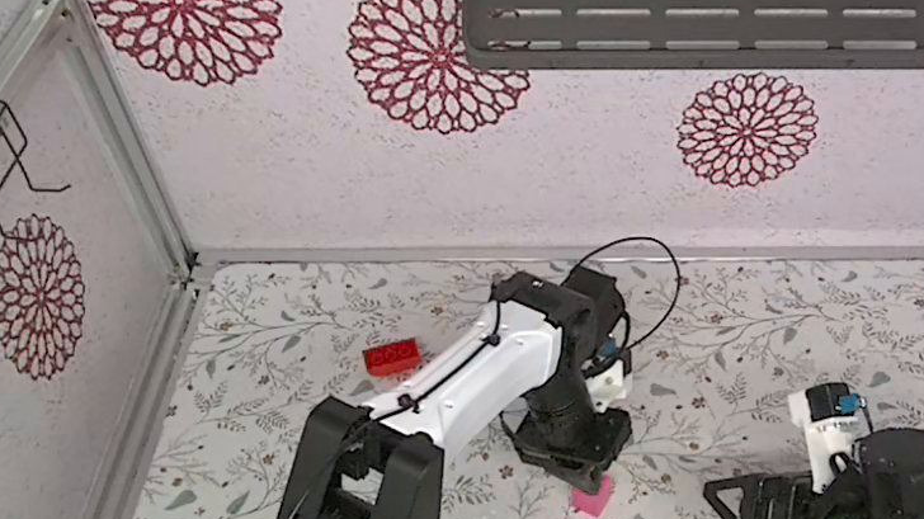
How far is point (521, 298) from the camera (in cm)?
74.9
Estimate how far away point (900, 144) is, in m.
1.164
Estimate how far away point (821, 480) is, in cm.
79.3
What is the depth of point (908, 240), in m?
1.280
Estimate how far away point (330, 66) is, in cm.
106.6
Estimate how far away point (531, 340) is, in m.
0.710
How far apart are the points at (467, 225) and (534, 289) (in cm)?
51.4
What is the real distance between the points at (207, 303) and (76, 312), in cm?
17.1
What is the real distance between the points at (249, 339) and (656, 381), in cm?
50.1
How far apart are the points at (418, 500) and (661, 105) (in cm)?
69.1
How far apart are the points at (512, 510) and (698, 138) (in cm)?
50.6
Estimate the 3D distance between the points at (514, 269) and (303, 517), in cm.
66.4
